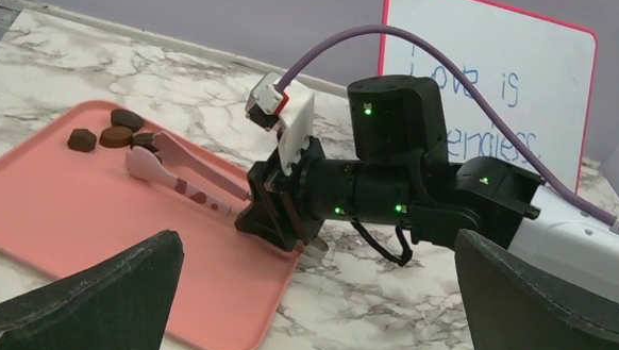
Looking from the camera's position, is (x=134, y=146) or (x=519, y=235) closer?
(x=519, y=235)

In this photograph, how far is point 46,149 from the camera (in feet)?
1.653

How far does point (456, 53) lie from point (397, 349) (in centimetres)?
38.4

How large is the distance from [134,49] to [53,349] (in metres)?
0.659

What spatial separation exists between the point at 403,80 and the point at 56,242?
0.345 meters

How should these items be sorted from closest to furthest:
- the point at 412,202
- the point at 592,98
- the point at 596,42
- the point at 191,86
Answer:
1. the point at 412,202
2. the point at 191,86
3. the point at 596,42
4. the point at 592,98

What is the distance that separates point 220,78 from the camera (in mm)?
701

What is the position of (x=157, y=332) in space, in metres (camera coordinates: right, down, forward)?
(-0.042, 0.044, 0.131)

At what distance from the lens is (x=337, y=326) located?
0.481 metres

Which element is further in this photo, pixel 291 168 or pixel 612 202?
pixel 612 202

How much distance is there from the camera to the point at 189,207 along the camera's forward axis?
51.5 centimetres

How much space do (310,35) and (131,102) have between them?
0.303 metres

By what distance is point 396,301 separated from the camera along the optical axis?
0.530 meters

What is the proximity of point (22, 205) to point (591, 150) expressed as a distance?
1.047 metres

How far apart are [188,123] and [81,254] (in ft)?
0.752

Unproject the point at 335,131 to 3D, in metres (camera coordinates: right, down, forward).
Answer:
(0.042, -0.067, 0.714)

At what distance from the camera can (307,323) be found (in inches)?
18.52

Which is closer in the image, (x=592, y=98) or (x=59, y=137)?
(x=59, y=137)

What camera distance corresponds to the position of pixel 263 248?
20.15 inches

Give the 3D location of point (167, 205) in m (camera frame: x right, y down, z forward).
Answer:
(-0.152, 0.034, 0.507)

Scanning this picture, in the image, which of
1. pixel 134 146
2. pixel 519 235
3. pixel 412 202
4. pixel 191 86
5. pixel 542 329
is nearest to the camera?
pixel 542 329

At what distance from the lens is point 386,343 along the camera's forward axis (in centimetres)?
48.8

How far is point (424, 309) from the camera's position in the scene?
53.7 cm
